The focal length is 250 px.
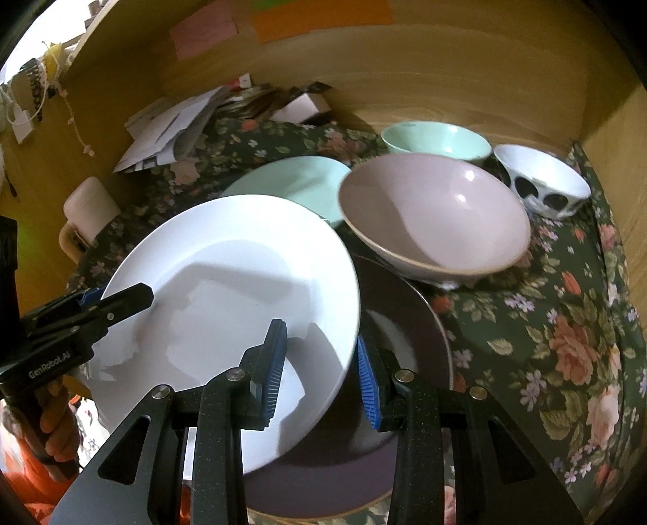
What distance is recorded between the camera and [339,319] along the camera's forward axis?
0.115 metres

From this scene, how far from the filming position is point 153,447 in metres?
0.041

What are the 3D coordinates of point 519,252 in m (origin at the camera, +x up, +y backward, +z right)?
(0.010, -0.124, 0.133)

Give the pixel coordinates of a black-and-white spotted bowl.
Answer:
[542,182]

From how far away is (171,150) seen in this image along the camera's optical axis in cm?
24.2

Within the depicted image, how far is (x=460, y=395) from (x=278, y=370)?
0.068 m

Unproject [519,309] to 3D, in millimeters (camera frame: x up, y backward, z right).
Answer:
(-32, -146, 158)

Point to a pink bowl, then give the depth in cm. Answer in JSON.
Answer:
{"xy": [433, 210], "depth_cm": 22.2}

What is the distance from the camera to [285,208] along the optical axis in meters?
0.164

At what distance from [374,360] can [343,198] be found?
134 millimetres

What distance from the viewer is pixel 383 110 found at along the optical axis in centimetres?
32.0

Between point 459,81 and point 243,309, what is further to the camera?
point 459,81

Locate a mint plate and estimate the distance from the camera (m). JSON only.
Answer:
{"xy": [294, 178], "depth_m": 0.320}

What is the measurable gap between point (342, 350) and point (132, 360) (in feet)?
0.483

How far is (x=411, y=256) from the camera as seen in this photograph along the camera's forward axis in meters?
0.202

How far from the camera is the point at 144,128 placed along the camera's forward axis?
349 millimetres

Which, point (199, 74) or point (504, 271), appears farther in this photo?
point (199, 74)

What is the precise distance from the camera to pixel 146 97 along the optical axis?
335mm

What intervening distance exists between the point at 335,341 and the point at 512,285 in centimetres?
16.9

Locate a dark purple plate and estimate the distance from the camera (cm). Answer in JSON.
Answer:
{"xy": [420, 337], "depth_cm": 13.9}

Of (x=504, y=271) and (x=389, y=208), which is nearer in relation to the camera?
(x=504, y=271)

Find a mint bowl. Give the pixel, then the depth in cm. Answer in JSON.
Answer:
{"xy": [437, 139], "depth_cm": 30.2}

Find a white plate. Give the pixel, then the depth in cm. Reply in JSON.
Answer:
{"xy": [226, 283], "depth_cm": 16.1}
